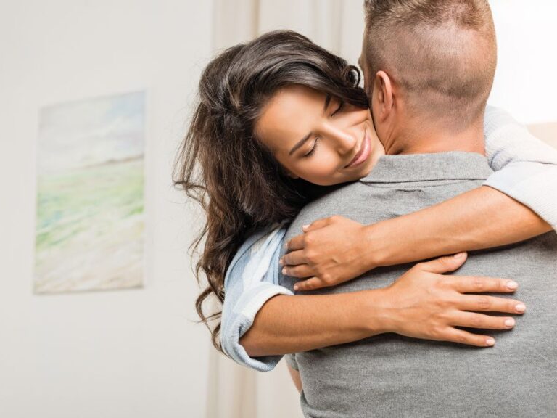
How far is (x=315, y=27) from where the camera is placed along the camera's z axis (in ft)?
9.24

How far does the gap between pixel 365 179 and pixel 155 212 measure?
236 centimetres

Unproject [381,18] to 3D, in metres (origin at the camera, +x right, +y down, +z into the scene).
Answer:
(0.15, -0.27, 1.10)

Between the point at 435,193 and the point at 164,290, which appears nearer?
the point at 435,193

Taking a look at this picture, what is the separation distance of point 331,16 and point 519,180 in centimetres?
195

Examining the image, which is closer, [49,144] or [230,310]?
[230,310]

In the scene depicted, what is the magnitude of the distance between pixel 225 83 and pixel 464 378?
58 cm

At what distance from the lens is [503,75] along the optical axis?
8.02 ft

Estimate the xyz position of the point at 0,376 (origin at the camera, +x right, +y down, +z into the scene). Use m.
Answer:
(-1.35, 0.82, 3.81)

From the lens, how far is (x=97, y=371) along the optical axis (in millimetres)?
3477

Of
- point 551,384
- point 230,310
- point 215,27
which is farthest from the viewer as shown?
point 215,27

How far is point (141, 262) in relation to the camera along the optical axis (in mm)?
3364

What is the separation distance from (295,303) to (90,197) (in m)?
2.69

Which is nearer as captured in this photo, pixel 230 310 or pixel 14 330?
pixel 230 310

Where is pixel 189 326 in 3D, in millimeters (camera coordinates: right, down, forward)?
(-365, 485, 3212)

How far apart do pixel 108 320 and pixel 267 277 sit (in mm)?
2430

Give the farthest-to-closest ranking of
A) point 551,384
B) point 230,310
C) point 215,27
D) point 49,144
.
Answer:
point 49,144 > point 215,27 > point 230,310 > point 551,384

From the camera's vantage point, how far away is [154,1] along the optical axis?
3.50 m

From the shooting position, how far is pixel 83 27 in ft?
12.3

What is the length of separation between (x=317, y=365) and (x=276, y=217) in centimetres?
28

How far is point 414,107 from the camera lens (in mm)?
1072

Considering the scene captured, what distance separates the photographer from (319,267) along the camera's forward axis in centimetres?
107

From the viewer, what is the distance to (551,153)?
1.03 metres
